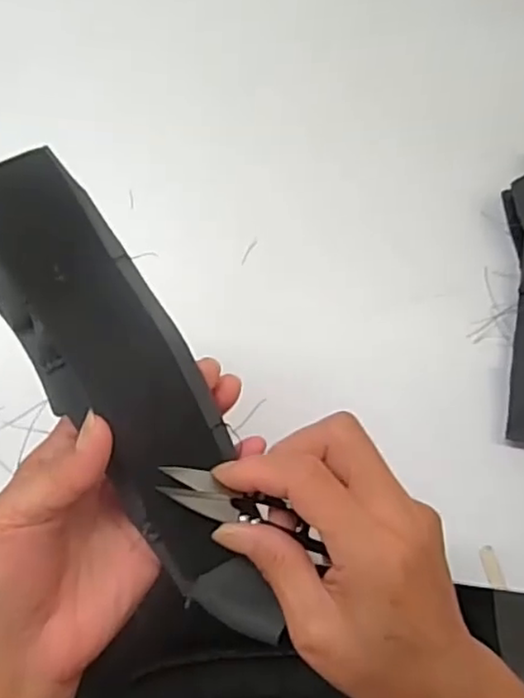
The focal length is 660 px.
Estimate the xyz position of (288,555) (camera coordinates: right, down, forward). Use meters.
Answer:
(0.010, 0.079, 0.249)

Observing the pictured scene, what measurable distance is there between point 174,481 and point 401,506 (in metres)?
0.087

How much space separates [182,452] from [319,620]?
81mm

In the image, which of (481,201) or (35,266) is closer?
(35,266)

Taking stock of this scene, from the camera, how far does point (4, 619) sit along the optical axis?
9.28 inches

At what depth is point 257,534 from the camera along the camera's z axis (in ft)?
0.838

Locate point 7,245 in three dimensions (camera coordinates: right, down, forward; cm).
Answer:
(-9.4, -3.7, 23.9)

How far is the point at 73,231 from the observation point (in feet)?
0.826

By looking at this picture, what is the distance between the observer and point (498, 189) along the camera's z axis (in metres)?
0.467

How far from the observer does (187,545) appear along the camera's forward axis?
267 mm

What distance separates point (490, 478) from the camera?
430 mm

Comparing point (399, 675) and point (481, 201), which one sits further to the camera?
point (481, 201)

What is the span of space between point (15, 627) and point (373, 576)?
0.133 m

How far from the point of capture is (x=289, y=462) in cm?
24.2

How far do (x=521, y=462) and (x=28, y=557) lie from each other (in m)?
0.321

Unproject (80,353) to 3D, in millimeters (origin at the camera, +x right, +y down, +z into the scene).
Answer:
(-68, 2, 243)

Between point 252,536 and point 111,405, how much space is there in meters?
0.075

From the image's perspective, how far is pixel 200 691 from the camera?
0.370 metres

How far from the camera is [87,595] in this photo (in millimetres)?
257

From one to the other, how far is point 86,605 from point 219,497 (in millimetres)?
67
